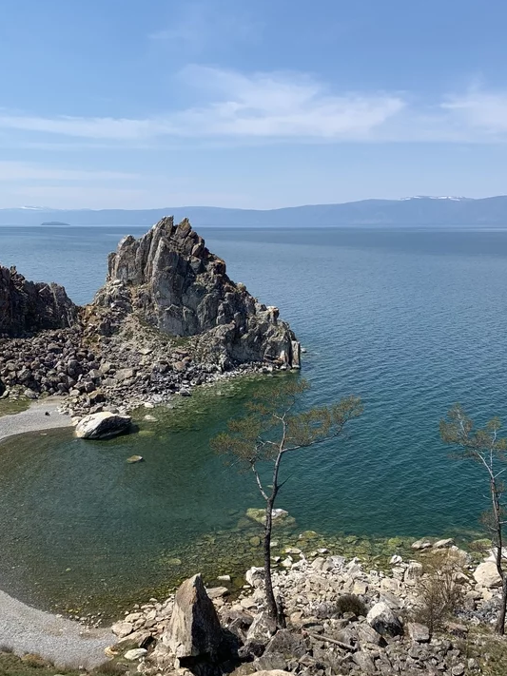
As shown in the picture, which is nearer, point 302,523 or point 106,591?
point 106,591

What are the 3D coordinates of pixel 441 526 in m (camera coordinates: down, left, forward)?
(17.97, -17.95, 52.56)

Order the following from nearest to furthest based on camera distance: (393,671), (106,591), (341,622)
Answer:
(393,671), (341,622), (106,591)

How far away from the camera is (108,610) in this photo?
139 feet

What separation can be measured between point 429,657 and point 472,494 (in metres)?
27.6

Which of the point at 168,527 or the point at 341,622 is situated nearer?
the point at 341,622

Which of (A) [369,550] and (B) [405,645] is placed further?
(A) [369,550]

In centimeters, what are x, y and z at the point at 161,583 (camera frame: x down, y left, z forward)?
(1983, 740, 4552)

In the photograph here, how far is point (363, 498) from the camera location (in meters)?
57.4

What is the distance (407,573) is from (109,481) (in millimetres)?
34324

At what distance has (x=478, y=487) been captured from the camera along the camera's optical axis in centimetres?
5908

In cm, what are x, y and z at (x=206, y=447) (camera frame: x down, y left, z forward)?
(1421, 597, 7194)

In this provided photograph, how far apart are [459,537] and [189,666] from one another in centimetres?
2870

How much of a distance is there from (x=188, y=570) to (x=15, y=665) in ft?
50.7

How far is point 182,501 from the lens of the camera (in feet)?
193

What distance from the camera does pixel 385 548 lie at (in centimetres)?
4979

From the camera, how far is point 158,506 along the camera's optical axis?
5797cm

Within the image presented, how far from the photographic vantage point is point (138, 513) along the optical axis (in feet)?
185

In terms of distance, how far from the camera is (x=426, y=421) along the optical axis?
2937 inches

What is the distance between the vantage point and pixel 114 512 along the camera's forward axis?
56763 millimetres

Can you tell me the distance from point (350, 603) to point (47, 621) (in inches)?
864

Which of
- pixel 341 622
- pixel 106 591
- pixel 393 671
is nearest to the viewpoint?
pixel 393 671

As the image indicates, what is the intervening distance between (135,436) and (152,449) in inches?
194
